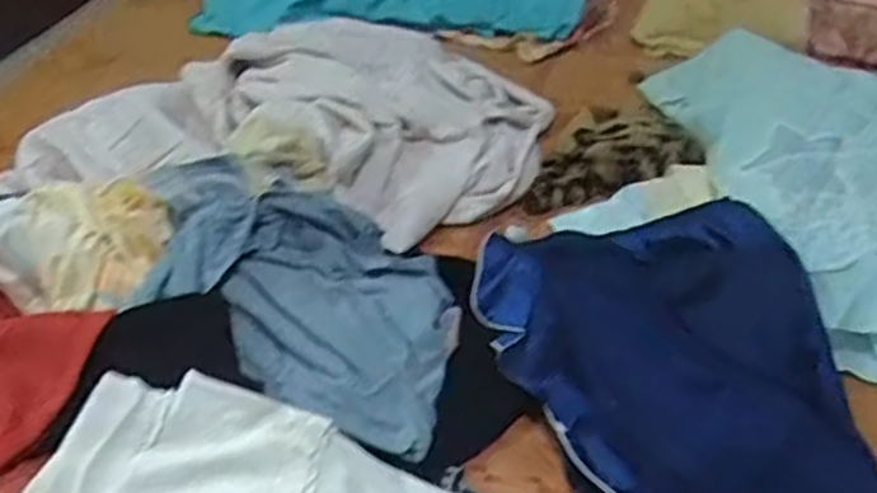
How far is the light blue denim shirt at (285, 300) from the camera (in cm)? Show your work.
Edges: (146, 183), (458, 335)
Physical size ~ 32.9 cm
Size in pixels = sqrt((458 - 146)**2 + (335 - 183)**2) = 347 px
Focal length ~ 840 px
Depth = focal length * physical size / size in pixels = 840 * 32.9 / 347 = 79.6 cm
